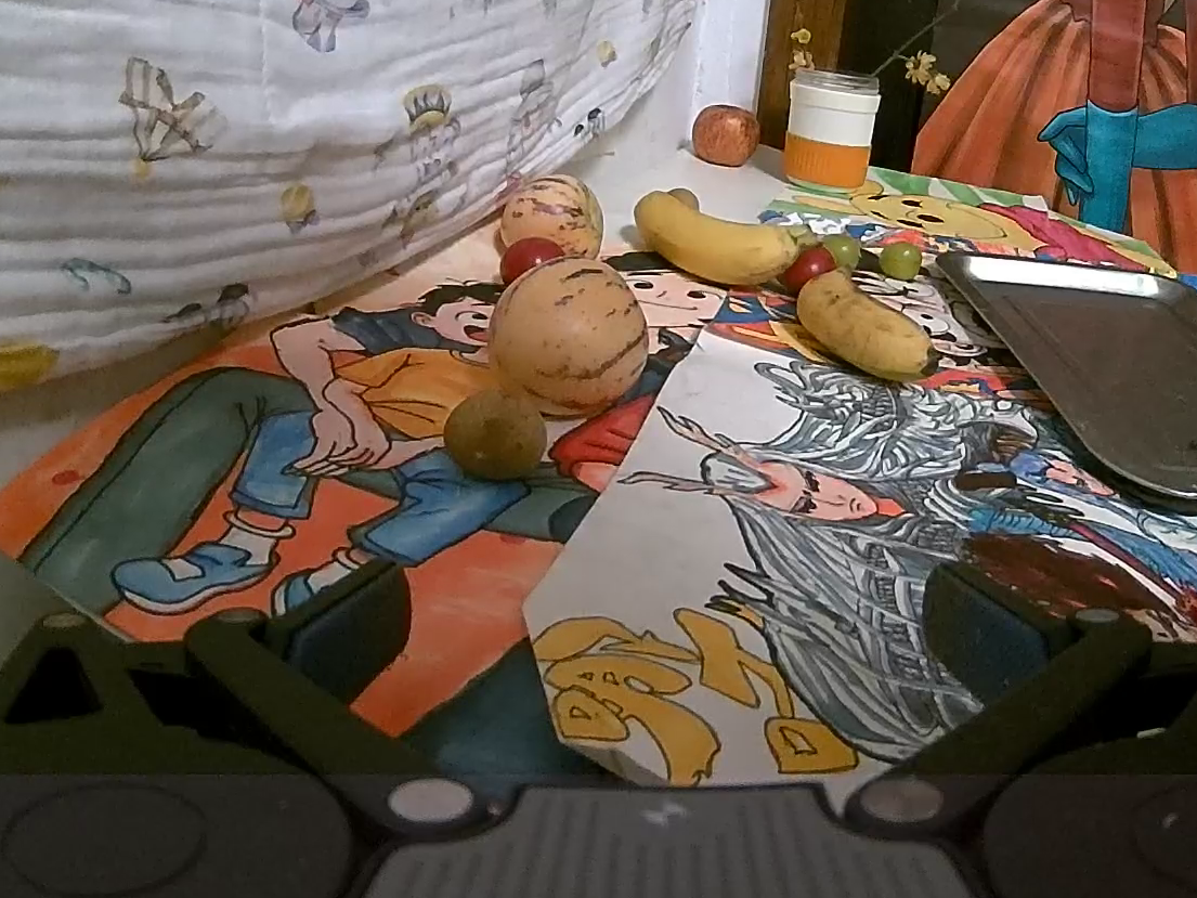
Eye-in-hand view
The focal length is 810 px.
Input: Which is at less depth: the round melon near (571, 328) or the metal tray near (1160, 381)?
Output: round melon
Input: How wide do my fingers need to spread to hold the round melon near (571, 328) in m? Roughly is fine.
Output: 0.05
